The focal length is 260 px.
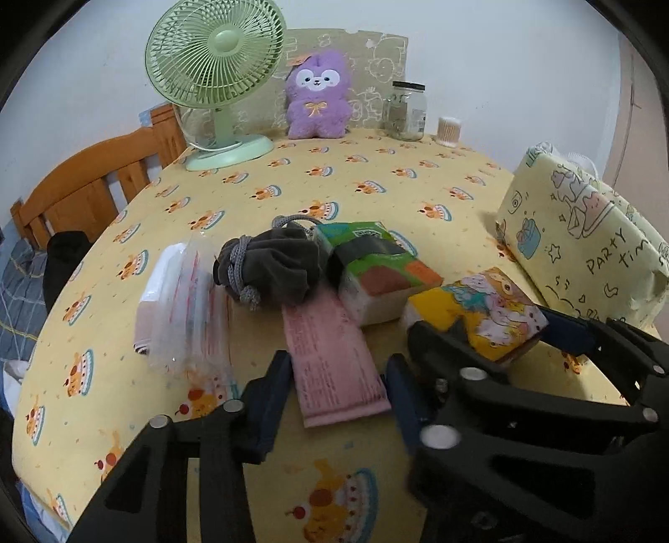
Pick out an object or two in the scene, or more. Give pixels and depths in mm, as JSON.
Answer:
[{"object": "pink pack", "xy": [335, 359], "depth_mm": 112}]

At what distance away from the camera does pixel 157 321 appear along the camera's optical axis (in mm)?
118

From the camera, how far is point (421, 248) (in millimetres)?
197

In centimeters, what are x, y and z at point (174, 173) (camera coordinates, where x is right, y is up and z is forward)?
(-29.3, 21.3, 36.0)

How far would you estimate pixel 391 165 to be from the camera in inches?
13.45

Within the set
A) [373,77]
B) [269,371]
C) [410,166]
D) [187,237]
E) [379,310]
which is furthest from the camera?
[373,77]

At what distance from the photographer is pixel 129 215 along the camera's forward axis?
0.845ft

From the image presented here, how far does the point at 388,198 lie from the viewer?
25.9 cm

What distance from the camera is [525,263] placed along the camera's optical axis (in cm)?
17.6

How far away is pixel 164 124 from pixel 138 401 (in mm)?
636

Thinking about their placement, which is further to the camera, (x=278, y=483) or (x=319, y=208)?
(x=319, y=208)

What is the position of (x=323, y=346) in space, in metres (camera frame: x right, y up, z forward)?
(-0.006, -0.025, 0.117)

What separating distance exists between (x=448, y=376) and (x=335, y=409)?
51 millimetres

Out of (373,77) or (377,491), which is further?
(373,77)

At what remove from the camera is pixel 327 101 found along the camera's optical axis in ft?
1.347

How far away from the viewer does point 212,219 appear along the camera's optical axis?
0.757 ft

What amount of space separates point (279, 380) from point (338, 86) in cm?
55.0

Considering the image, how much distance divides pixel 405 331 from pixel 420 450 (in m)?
0.076
